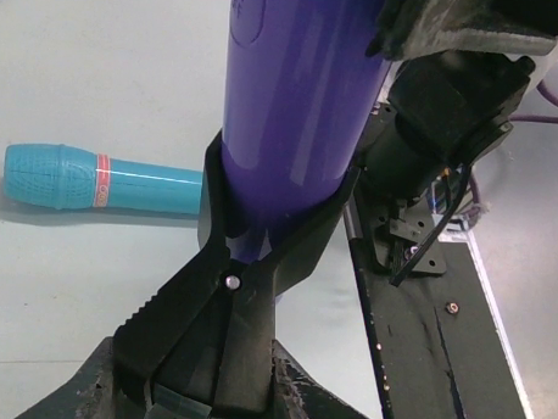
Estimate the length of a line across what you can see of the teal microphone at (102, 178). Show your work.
Real size: about 3.7 cm
Endpoints: (100, 207), (104, 155)
Size in the image = sqrt((104 - 100)^2 + (207 - 155)^2) = 52 px
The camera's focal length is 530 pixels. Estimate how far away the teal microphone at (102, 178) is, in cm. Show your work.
Distance = focal length * real size / size in the image = 530 * 3.7 / 52 = 37.7 cm
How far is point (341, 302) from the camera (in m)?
0.42
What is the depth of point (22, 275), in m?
0.36
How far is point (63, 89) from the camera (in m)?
0.44
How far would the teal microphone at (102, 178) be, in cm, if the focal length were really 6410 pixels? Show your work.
Distance = focal length * real size / size in the image = 6410 * 3.7 / 52 = 456.1 cm
